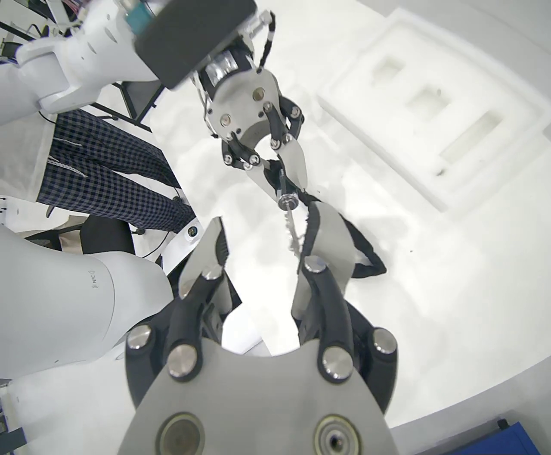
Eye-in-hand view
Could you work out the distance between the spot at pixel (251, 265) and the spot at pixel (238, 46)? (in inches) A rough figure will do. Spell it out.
fifteen inches

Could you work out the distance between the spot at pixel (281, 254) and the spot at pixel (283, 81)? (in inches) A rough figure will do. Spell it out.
fifteen inches

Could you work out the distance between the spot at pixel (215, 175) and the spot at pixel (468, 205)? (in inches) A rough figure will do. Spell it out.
twenty inches

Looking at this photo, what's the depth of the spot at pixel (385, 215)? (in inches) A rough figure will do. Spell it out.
fourteen inches

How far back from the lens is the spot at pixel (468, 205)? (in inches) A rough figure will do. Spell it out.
twelve inches

